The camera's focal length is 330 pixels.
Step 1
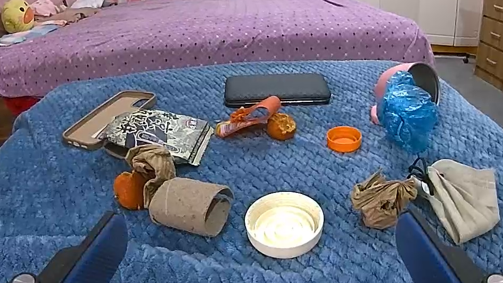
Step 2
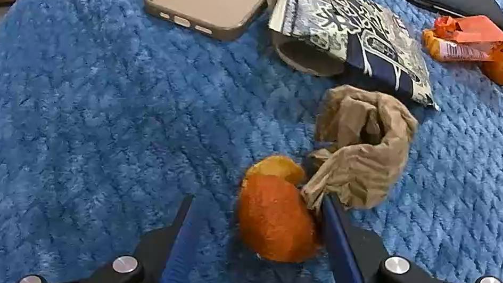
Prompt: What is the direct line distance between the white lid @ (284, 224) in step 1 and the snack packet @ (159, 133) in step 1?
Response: They're about 18.1cm apart.

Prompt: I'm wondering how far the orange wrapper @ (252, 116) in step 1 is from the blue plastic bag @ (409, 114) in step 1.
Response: About 17.5cm.

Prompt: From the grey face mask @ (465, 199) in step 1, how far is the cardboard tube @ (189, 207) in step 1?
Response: roughly 23.3cm

